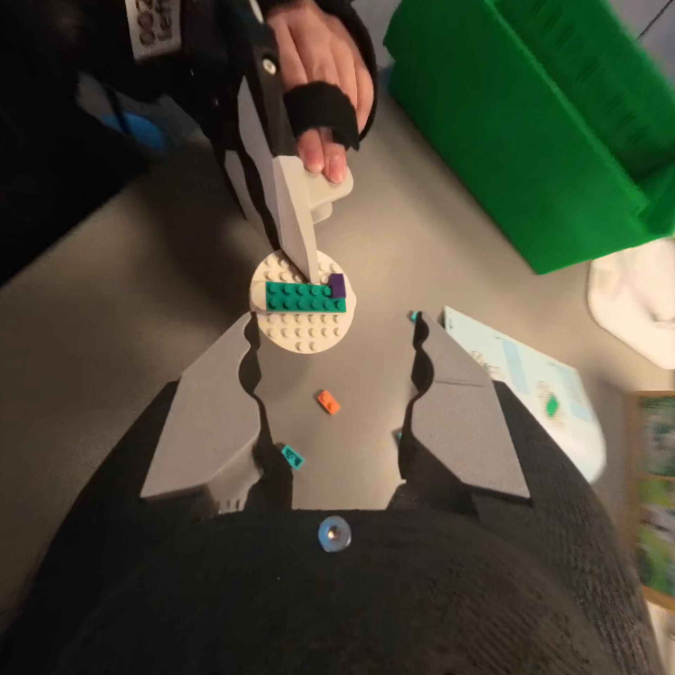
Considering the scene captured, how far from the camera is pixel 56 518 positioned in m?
0.142

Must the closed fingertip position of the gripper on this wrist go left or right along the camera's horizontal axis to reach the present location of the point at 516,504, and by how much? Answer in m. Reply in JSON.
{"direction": "right", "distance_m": 0.037}

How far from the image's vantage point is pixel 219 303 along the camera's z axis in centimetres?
19.4

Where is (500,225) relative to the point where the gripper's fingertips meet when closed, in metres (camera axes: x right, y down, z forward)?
(0.178, -0.108, 0.154)

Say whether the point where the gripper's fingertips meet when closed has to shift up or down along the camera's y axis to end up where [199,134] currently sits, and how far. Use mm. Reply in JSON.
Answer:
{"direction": "up", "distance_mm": 143}

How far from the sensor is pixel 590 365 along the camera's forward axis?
313 millimetres

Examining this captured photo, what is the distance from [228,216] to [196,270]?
0.165 ft

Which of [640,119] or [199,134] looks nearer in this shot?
[199,134]

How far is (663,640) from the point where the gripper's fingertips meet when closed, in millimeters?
433

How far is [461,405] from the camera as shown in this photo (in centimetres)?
8.1

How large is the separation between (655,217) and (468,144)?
0.582 ft

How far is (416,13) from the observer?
0.776 ft

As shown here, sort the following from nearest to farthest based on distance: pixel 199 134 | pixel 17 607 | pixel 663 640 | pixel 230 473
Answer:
1. pixel 230 473
2. pixel 17 607
3. pixel 199 134
4. pixel 663 640

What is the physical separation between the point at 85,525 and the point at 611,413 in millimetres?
430

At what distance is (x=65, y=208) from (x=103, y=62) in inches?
3.51

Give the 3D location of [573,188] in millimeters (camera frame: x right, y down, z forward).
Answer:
(199, -125, 239)

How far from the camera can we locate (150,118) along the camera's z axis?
87.1 centimetres

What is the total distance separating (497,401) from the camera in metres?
0.082

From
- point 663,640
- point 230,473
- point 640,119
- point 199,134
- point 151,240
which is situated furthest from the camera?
point 640,119

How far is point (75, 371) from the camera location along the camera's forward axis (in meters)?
0.159

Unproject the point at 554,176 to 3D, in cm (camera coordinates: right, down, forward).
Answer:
(18.6, -13.8, 24.2)

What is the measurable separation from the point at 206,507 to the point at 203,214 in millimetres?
202

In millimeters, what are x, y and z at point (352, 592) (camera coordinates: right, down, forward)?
(2, 39, 43)

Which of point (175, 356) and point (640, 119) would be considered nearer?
point (175, 356)

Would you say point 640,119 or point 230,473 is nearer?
point 230,473

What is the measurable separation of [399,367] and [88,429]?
203 millimetres

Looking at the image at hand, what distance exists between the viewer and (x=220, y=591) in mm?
43
